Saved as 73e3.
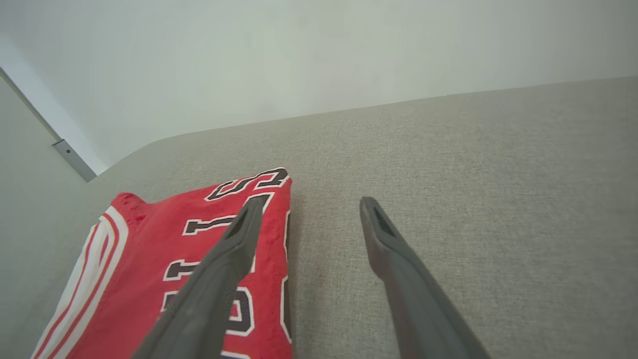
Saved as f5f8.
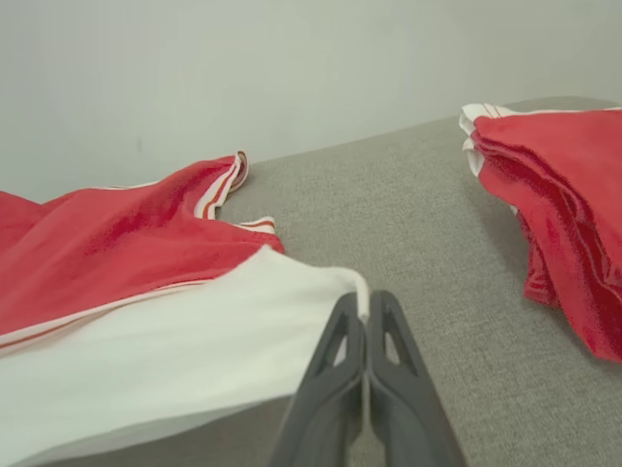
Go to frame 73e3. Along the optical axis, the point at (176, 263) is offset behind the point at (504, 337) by 46mm.
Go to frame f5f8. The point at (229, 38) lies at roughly 555mm from the camera.
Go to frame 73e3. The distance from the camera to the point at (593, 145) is 193mm.
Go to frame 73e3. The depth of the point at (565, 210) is 156mm.
